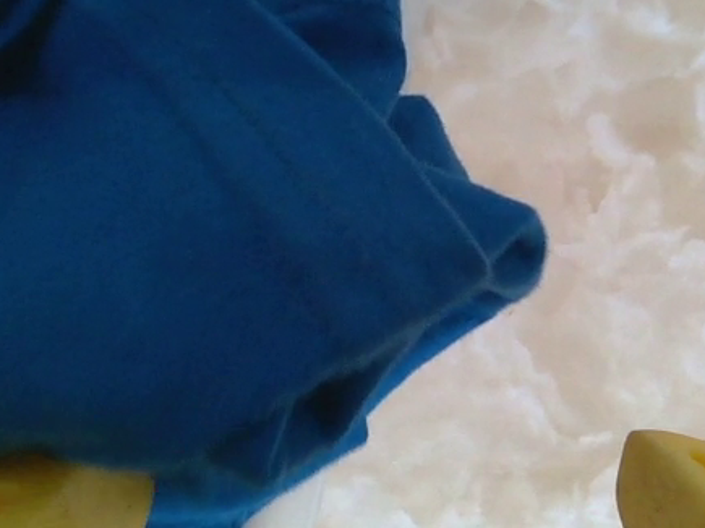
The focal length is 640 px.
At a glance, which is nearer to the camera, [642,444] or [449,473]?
[642,444]

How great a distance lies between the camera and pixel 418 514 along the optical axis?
0.251 m

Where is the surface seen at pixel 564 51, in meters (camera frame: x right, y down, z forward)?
(0.088, -0.089, 0.256)

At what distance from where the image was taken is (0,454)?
7.6 cm

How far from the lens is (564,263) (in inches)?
10.05

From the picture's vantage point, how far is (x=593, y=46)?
257mm

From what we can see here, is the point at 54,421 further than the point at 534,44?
No

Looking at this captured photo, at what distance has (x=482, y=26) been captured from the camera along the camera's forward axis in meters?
0.254

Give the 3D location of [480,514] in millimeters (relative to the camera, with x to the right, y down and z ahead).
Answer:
(50, 98, 252)

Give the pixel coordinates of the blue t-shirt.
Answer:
(166,253)

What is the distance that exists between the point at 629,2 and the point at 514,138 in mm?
79

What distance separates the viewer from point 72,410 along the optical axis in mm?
71

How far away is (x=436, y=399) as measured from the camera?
251 millimetres

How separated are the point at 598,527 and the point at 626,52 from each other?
0.640 ft

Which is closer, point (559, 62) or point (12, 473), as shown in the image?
point (12, 473)

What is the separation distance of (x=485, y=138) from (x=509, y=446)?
123 millimetres

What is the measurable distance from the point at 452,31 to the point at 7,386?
22.5 cm

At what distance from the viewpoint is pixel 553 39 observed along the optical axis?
0.256 m
